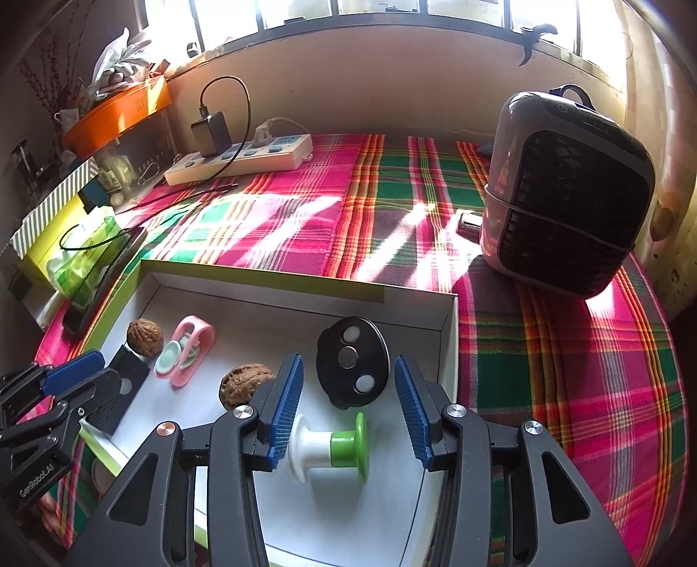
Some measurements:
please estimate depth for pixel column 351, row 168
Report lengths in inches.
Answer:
Estimated at 11.8 in.
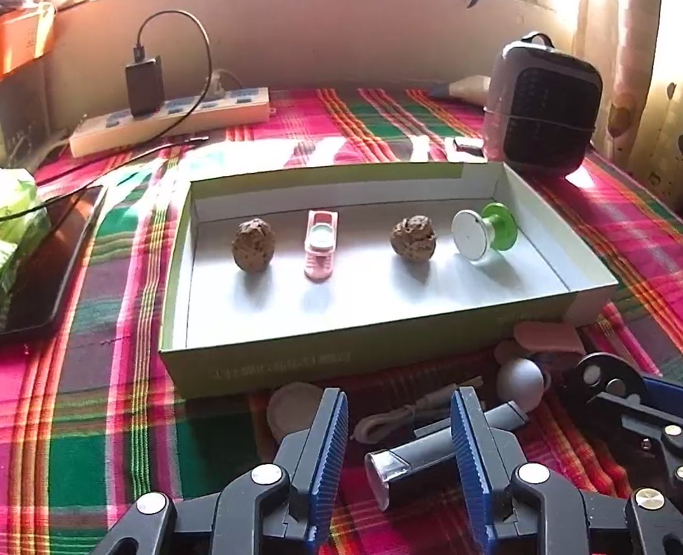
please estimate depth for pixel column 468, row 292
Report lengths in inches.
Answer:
Estimated at 8.9 in.
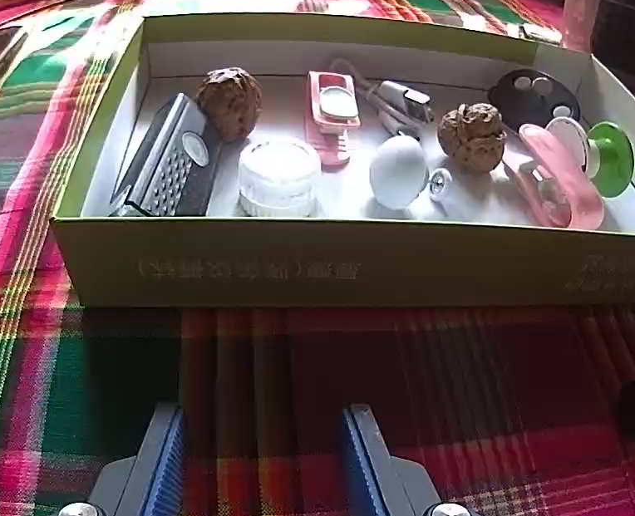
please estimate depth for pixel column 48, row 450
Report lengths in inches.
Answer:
Estimated at 4.4 in.
